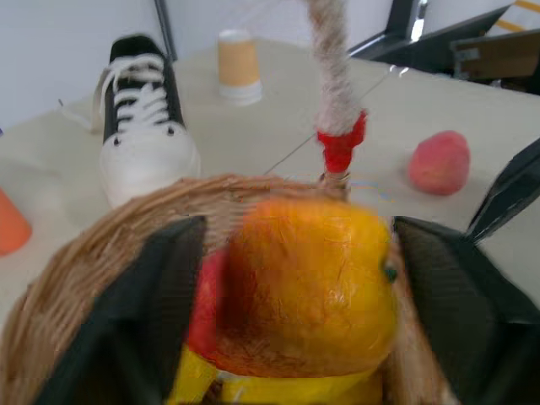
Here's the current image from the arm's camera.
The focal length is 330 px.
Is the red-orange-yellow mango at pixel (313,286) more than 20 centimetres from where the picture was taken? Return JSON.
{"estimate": false}
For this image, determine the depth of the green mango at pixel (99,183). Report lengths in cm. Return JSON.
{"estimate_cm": null}
